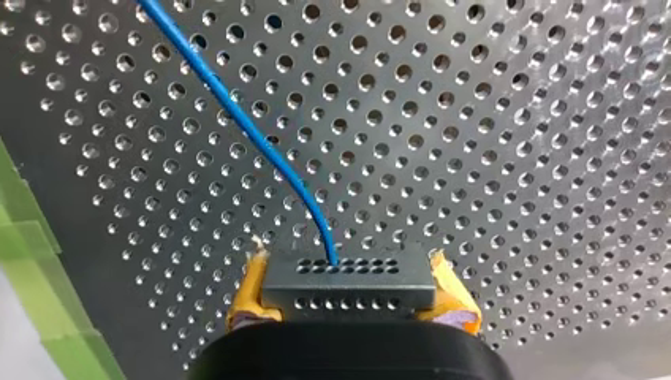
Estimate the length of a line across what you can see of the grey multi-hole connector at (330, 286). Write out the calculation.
Physical size: about 4.0 cm
Opposite edges: (262, 290), (433, 280)
Apparent size = sqrt((433 - 262)^2 + (290 - 280)^2) = 171 px
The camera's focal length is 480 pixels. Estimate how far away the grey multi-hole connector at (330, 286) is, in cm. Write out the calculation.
Depth = focal length * physical size / apparent size = 480 * 4.0 / 171 = 11.2 cm
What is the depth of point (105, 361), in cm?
34.8
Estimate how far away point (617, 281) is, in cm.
32.5
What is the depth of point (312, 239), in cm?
30.3
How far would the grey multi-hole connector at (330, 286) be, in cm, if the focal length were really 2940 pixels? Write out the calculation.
Depth = focal length * physical size / apparent size = 2940 * 4.0 / 171 = 68.8 cm
